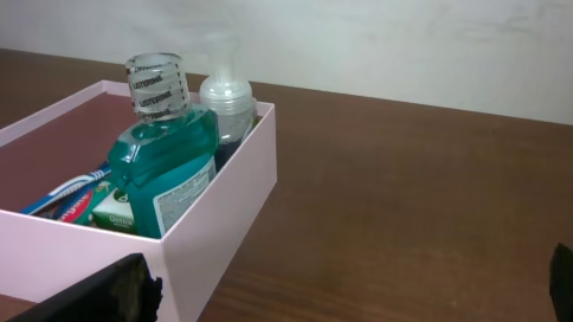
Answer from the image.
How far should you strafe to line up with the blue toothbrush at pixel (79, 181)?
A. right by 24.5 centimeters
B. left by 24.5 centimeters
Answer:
B
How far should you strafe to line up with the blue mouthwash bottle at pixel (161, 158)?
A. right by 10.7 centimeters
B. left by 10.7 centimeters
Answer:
B
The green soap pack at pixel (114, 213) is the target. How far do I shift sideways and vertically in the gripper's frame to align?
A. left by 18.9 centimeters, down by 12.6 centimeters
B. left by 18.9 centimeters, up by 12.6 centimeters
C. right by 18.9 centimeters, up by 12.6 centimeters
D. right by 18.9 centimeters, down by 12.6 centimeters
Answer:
A
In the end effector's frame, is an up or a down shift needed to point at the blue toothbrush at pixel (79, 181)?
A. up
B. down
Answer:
B
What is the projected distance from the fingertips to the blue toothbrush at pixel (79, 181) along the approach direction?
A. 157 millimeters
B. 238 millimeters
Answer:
B
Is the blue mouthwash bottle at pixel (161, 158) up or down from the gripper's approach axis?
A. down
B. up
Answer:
A
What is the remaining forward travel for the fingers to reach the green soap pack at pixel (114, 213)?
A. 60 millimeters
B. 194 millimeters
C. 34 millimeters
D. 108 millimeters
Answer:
B
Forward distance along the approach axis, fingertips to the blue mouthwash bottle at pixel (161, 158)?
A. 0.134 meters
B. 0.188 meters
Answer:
A
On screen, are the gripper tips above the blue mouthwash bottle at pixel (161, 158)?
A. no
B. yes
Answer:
A
